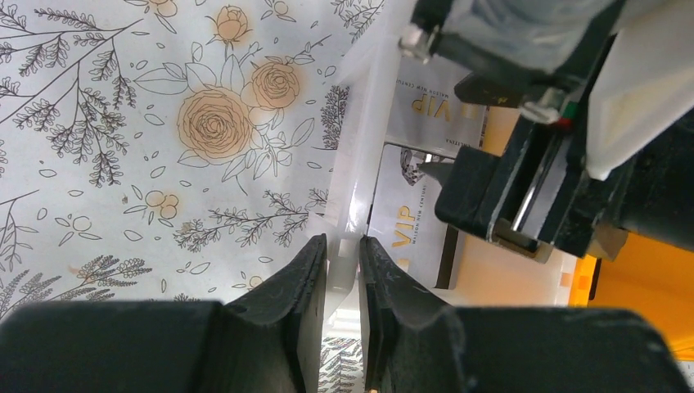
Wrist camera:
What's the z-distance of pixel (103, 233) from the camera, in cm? About 18.3 centimeters from the camera.
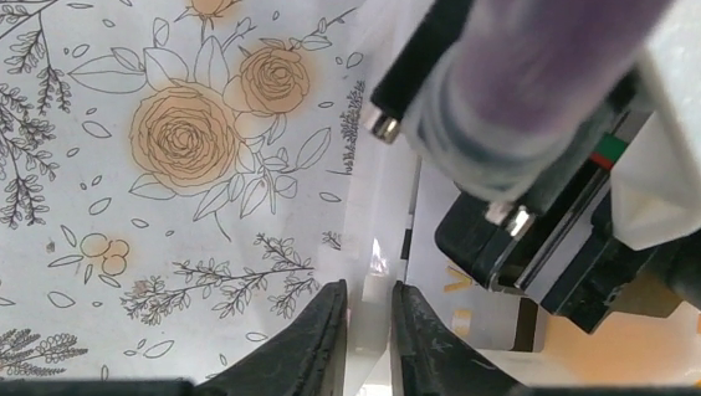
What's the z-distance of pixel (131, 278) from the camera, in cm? About 20.1 centimeters from the camera.
